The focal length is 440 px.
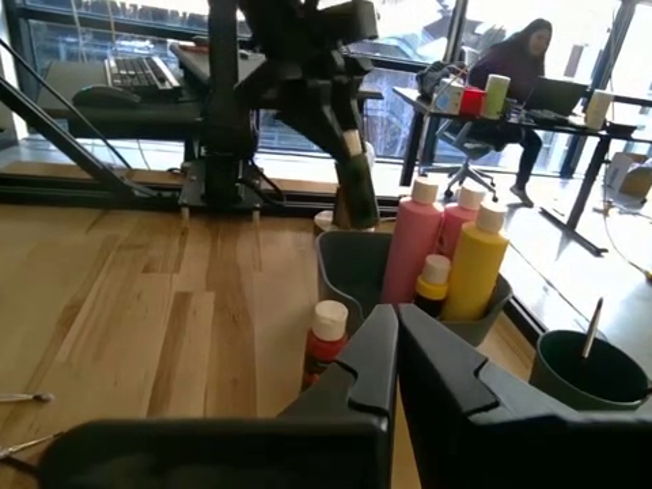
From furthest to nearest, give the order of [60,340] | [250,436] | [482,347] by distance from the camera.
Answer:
[482,347] > [60,340] > [250,436]

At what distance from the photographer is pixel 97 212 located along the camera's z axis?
0.679 meters

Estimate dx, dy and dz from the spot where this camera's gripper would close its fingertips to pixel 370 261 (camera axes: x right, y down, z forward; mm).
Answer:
(38, 3, 448)

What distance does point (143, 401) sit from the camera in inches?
14.97

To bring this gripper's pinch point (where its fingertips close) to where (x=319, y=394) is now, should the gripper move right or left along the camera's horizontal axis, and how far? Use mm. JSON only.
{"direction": "left", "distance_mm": 20}

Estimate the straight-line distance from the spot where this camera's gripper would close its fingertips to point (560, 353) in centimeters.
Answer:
30.7

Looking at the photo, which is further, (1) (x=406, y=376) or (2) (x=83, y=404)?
(2) (x=83, y=404)

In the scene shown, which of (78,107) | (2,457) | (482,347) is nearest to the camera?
(2,457)

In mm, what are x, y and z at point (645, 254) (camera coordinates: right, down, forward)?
(2235, 72, 2879)

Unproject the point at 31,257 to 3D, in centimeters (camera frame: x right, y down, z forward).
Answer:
(-35.2, 1.6, 55.4)

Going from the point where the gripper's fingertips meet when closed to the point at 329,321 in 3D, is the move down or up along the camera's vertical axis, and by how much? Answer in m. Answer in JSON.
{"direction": "down", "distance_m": 0.042}

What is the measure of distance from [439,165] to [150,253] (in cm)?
329.3

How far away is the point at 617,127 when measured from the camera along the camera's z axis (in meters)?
2.484

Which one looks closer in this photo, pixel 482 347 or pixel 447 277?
pixel 447 277

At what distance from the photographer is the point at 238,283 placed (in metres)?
0.556

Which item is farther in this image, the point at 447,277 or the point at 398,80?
the point at 398,80

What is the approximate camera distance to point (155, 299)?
0.507 meters

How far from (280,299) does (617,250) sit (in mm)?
3134

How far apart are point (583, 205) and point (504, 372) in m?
3.494

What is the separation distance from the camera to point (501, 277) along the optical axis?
46.6 cm

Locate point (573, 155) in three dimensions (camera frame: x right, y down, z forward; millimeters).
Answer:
(2260, -810, 3817)

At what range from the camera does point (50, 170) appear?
2.515 ft

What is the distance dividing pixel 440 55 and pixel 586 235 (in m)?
1.744

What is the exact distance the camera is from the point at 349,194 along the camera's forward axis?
452 millimetres

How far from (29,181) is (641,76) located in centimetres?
472.9

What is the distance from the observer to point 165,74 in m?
1.193

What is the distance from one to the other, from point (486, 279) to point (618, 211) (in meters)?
3.978
